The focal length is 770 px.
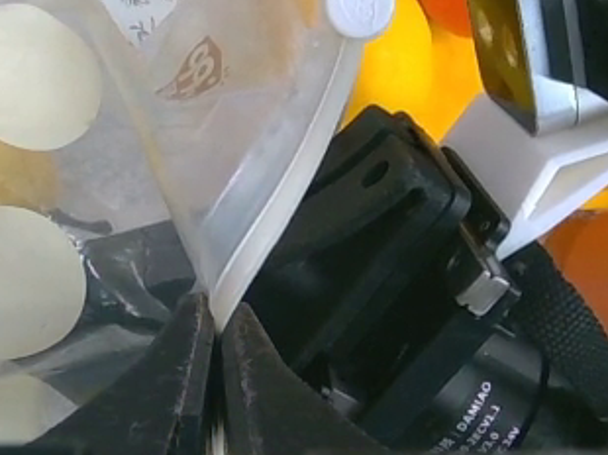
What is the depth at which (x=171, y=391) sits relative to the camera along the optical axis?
0.306ft

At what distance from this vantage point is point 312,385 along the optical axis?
17.9 centimetres

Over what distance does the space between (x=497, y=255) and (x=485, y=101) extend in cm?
5.3

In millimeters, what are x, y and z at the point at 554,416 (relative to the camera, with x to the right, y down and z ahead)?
(61, 47, 196)

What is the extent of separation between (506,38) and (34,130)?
107 mm

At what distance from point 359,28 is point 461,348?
71 millimetres

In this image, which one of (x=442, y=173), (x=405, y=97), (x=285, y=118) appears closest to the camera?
(x=285, y=118)

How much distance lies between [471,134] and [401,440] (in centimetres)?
7.9

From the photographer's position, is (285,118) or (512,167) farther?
(512,167)

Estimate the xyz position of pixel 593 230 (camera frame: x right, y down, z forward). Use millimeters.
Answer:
(197, 2, 549)

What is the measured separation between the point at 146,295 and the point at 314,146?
5.3 centimetres

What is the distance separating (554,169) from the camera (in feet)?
0.566

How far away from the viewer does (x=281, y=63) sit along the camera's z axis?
16.2 cm

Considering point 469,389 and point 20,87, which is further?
point 469,389

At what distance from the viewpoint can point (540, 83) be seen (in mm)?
171

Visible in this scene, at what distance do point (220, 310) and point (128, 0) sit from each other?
221 millimetres

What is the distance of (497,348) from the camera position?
19.2cm

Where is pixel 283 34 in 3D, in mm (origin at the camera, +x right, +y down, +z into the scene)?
(-5, -42, 166)

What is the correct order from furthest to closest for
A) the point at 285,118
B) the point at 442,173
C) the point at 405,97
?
the point at 405,97 → the point at 442,173 → the point at 285,118

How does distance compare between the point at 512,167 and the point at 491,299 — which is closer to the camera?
the point at 491,299

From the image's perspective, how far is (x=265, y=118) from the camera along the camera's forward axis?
0.510 ft

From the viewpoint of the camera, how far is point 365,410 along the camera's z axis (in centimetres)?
17.6

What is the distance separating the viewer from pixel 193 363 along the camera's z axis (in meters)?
0.104
